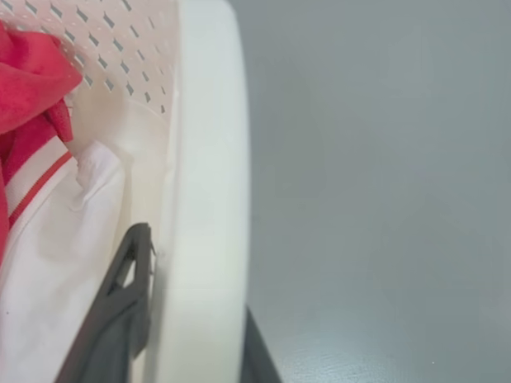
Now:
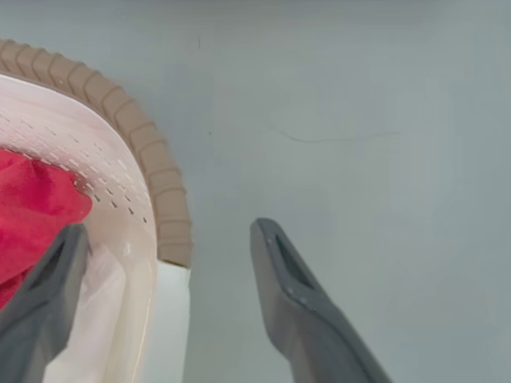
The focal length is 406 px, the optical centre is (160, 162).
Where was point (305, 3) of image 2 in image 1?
out of view
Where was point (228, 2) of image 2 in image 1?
out of view
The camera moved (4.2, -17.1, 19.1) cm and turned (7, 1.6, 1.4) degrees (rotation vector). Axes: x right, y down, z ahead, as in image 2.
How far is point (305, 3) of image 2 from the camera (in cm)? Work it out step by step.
In image 1: out of view, so can't triangulate
Depth by eye ≈ 22.6 cm
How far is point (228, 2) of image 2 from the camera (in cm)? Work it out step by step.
In image 1: out of view, so can't triangulate
Depth by eye ≈ 23.5 cm
